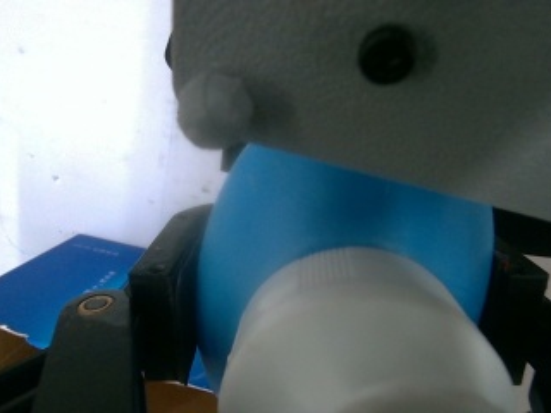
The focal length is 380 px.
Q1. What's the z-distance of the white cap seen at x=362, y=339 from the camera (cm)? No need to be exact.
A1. 5 cm.

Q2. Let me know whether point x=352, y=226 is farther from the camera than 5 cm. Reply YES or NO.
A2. YES.

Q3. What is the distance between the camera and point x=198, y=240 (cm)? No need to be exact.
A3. 9 cm.

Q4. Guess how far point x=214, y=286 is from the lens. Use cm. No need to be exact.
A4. 8 cm.

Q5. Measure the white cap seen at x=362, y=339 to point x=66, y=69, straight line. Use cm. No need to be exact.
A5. 39 cm.

